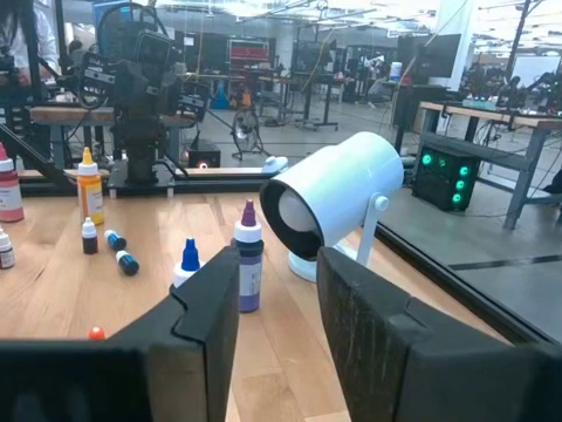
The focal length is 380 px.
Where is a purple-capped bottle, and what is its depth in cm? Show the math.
Pixel: (248, 242)
Opposite edges: (248, 201), (248, 312)
Apparent size = 312 - 201 = 111 px
True size ≈ 11.7 cm
Distance from the camera = focal length * true size / apparent size = 380 * 11.7 / 111 = 40.1 cm
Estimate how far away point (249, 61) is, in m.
3.966
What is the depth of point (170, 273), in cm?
46.2
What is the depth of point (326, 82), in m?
4.168
